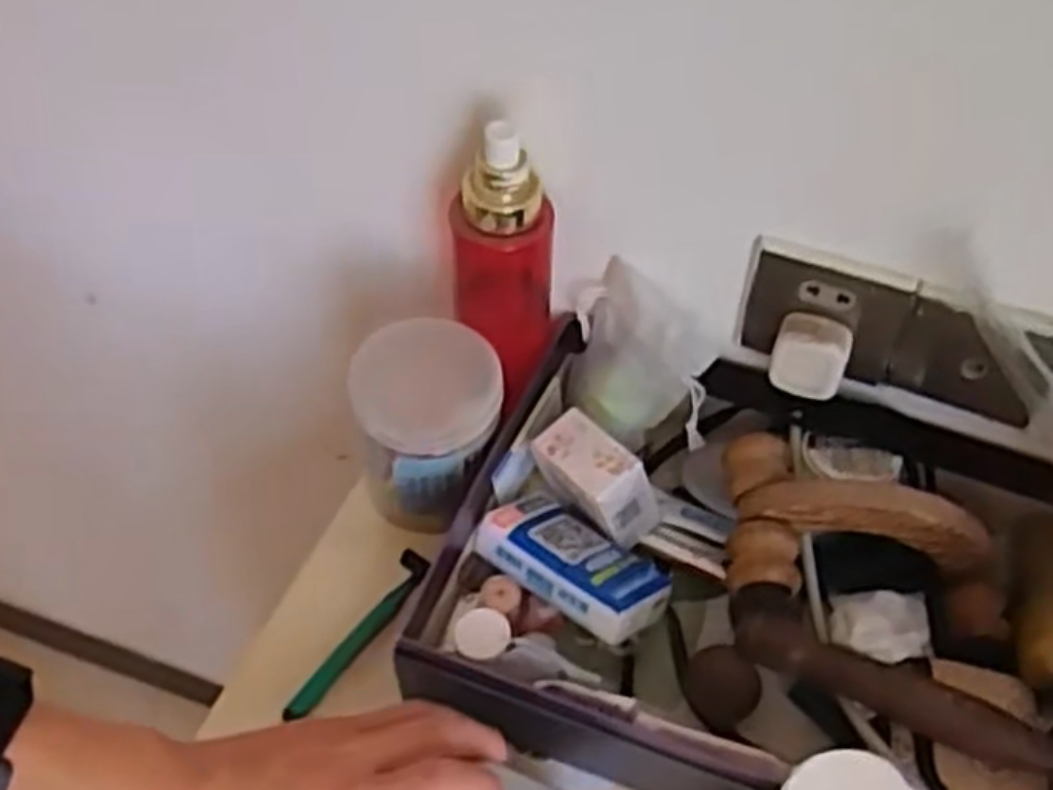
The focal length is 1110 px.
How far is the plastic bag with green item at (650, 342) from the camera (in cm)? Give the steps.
Edges: (579, 304), (701, 400)
Physical size ≈ 9.2 cm
Size in the image = sqrt((701 - 579)^2 + (400 - 304)^2) = 155 px
Depth = focal length * physical size / size in the image = 1110 * 9.2 / 155 = 65.9 cm
